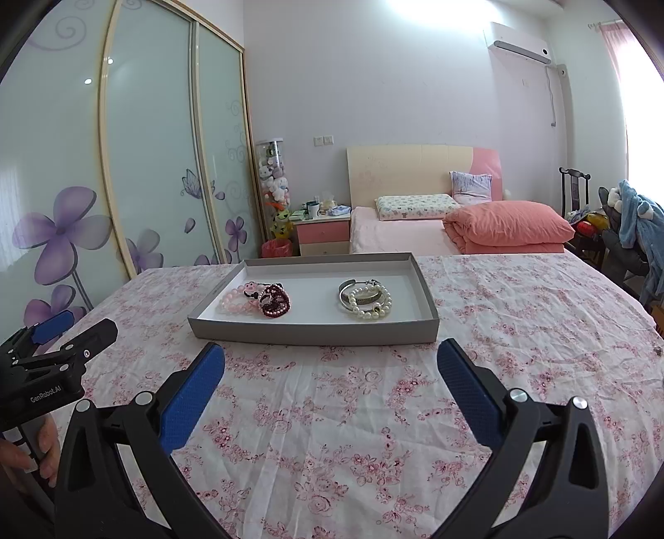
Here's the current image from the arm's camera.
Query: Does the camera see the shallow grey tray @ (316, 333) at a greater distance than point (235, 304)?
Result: no
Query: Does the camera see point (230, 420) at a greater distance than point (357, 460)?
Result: yes
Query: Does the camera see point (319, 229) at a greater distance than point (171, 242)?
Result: yes
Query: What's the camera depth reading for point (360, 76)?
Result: ~71.4 in
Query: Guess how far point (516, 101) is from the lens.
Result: ~65.4 in
